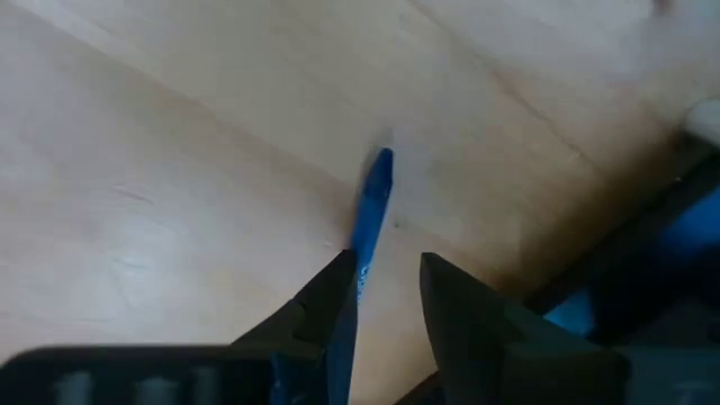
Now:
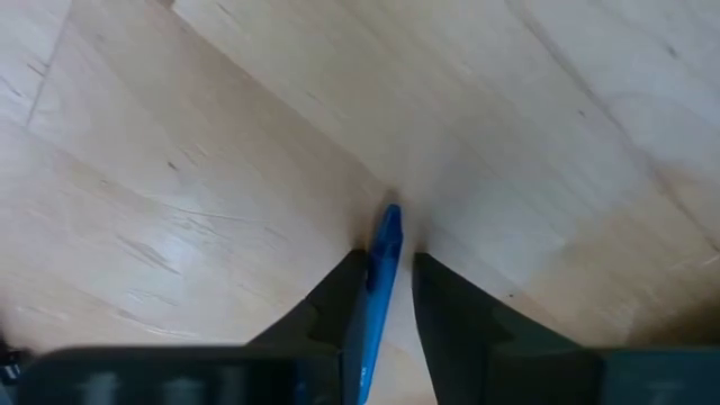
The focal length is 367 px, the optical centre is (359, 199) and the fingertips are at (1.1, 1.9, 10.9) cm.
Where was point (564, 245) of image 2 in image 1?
[433, 164]
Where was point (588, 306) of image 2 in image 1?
[477, 225]
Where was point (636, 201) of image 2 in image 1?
[485, 106]
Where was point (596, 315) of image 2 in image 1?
[486, 233]
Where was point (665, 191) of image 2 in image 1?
[508, 91]
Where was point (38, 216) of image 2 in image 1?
out of view
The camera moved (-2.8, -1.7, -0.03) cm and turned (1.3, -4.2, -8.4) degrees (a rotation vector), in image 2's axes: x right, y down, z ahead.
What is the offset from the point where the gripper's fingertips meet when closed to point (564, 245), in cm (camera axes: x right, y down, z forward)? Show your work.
Match in image 1: (433, 164)
Lens distortion: small
Corrected for the turn = (433, 164) rotated by (-1.3, 4.2, 8.4) degrees = (465, 185)
Disparity in x = 465 − 564 = -99 px
Pixels from centre = 465 − 359 = 106 px
Depth = (focal length × move right − pixels from centre × move ahead) / disparity = (367 × (-2.8) − 106 × (-0.03)) / (-99) = (-1027.6 − (-3.18)) / (-99) = -1024.42 / (-99) = 10.3 cm
Right of the camera = (x − centre x) × depth / focal length = (564 − 359) × 10.3 / 367 = 5.8 cm
Down from the camera = (y − centre y) × depth / focal length = (245 − 199) × 10.3 / 367 = 1.3 cm
From the fingertips = (right, down, depth) − fingertips = (5.8, 1.3, 10.3) − (1.1, 1.9, 10.9) = (4.7, -0.6, -0.6) cm
Would closing now pinch that exact spot? maybe
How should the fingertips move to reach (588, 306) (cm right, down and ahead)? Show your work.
Match in image 1: (477, 225)
Lens distortion: small
Corrected for the turn = (477, 225) rotated by (-1.3, 4.2, 8.4) degrees = (502, 254)
Disparity in x = 502 − 588 = -86 px
Pixels from centre = 502 − 359 = 143 px
Depth = (focal length × move right − pixels from centre × move ahead) / disparity = (367 × (-2.8) − 143 × (-0.03)) / (-86) = (-1027.6 − (-4.29)) / (-86) = -1023.31 / (-86) = 11.9 cm
Right of the camera = (x − centre x) × depth / focal length = (588 − 359) × 11.9 / 367 = 7.4 cm
Down from the camera = (y − centre y) × depth / focal length = (306 − 199) × 11.9 / 367 = 3.5 cm
From the fingertips = (right, down, depth) − fingertips = (7.4, 3.5, 11.9) − (1.1, 1.9, 10.9) = (6.3, 1.6, 1.0) cm
Would closing now pinch that exact spot? no
